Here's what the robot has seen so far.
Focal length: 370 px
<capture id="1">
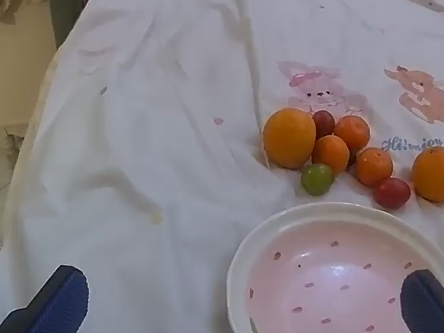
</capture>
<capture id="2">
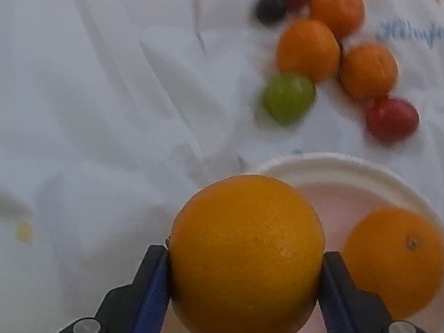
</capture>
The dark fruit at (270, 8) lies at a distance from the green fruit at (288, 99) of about 0.08 m.
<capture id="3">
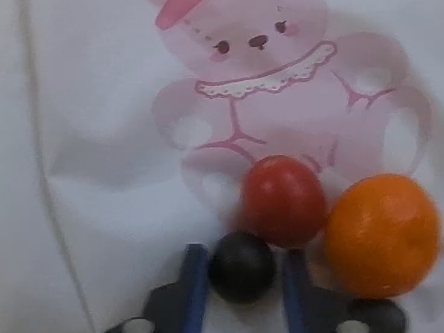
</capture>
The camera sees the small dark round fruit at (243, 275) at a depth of 0.12 m.
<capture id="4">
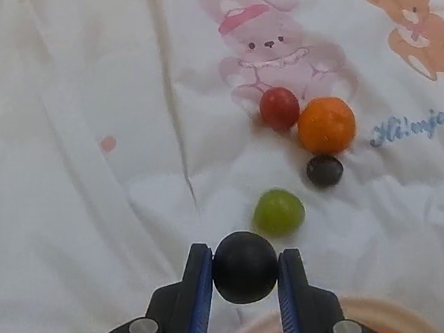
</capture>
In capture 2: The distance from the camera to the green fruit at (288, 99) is 0.22 m.
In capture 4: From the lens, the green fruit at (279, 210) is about 0.23 m away.
